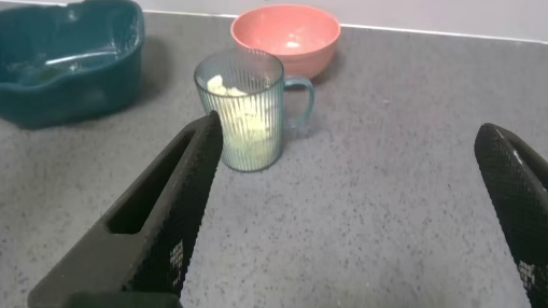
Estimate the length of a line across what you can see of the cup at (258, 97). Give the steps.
True size ~ 12.0 cm
Edges: (241, 48), (279, 155)
Size in the image = sqrt((279 - 241)**2 + (155 - 48)**2) = 114 px
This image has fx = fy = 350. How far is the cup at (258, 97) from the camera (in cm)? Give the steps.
Distance = focal length * true size / size in the image = 350 * 12.0 / 114 = 36.8 cm
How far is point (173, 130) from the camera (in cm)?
43.2
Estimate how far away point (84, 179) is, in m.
0.374
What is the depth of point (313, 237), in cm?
33.2
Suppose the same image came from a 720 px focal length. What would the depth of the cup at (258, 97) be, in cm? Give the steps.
Distance = focal length * true size / size in the image = 720 * 12.0 / 114 = 75.8 cm
